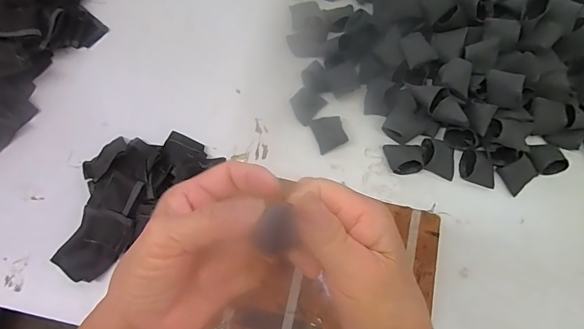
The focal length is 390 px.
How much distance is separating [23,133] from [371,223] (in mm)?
430

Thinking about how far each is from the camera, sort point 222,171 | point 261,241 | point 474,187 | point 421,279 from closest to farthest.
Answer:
point 261,241
point 222,171
point 421,279
point 474,187

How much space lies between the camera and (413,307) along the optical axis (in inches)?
8.27

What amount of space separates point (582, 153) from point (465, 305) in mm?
230

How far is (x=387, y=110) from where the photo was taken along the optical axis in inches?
17.90

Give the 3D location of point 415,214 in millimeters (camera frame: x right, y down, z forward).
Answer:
(131, 53, 419)

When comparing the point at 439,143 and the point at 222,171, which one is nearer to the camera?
the point at 222,171

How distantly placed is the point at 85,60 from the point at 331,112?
31.7 cm

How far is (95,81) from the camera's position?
0.470 m

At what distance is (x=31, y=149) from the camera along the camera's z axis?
1.430 feet

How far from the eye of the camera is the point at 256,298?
0.383 m

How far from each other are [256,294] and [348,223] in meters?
0.204

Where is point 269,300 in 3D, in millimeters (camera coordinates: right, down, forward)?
(-23, 134, 383)

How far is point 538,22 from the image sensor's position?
0.441 meters

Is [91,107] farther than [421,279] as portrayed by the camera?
Yes

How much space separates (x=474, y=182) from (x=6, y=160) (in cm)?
53.4

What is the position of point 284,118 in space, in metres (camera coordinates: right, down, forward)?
(-0.009, -0.055, 0.463)

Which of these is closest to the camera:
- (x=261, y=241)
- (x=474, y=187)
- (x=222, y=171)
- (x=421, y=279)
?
(x=261, y=241)

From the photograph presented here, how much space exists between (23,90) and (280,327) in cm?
39.6

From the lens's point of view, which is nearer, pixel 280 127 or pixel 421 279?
pixel 421 279

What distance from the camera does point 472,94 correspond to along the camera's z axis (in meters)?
0.441

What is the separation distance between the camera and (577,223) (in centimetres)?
44.1

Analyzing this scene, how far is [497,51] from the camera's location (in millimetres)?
444
